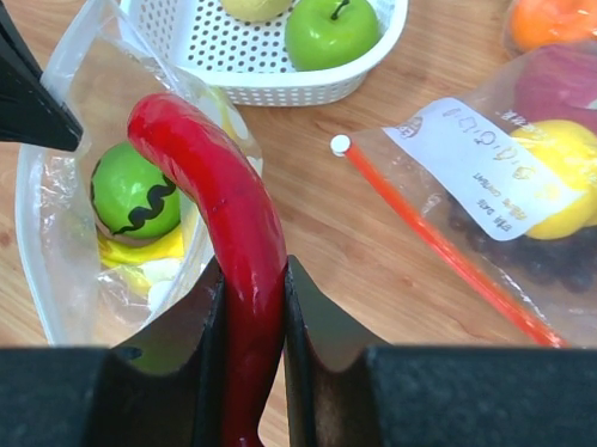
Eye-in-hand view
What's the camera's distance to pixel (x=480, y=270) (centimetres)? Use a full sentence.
Seen from the camera, pixel (x=480, y=270) lies at a depth of 32cm.
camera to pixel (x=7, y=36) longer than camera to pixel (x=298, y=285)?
yes
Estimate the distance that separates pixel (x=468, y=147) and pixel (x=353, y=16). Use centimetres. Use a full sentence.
The real-world distance between pixel (x=468, y=147) and pixel (x=353, y=16) is approximately 15cm.
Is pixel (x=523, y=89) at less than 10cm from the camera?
no
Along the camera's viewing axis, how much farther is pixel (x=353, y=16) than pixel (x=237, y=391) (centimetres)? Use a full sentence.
Pixel (x=353, y=16) sits deeper in the scene than pixel (x=237, y=391), by 26cm.
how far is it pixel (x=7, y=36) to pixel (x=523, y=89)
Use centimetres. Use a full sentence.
The distance from pixel (x=7, y=36) to pixel (x=523, y=89) is 34cm.
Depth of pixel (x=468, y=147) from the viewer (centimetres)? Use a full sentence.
Along the camera's viewing axis, pixel (x=468, y=147) is 32cm out.
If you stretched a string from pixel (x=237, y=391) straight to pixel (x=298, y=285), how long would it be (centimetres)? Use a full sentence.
Measured point to point, pixel (x=237, y=391) and pixel (x=298, y=285) are 3cm apart.
